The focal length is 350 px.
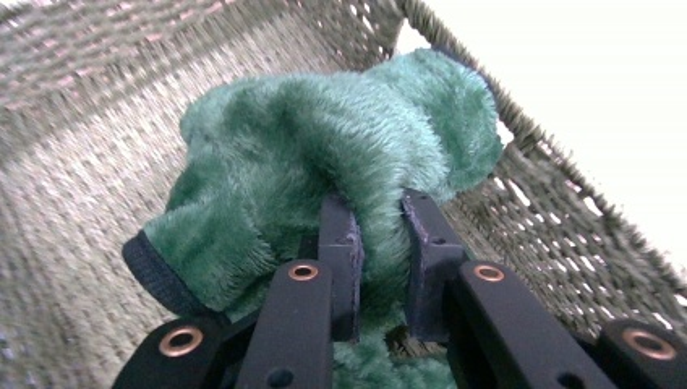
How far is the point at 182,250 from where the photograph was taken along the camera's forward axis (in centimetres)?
10.2

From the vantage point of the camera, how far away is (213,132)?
110 mm

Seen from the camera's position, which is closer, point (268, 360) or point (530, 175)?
point (268, 360)

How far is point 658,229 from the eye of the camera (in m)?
0.25

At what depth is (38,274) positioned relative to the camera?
9.03 inches

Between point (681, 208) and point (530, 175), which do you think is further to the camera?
point (681, 208)

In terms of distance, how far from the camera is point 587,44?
0.961 feet

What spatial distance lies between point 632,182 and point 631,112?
59 millimetres

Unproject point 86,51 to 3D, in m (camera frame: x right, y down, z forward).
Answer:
(-0.185, -0.104, 0.251)

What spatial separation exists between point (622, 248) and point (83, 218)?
12.19 inches

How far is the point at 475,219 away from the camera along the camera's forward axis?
24.3 cm

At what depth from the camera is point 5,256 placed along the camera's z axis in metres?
0.23

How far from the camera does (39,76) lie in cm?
24.8

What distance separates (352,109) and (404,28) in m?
0.11

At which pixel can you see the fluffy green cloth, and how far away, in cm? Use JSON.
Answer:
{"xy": [324, 162], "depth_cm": 9.6}

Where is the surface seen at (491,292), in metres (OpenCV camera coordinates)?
(0.027, 0.018, 0.065)

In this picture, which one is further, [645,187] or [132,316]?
[645,187]

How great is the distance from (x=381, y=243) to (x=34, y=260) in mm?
260
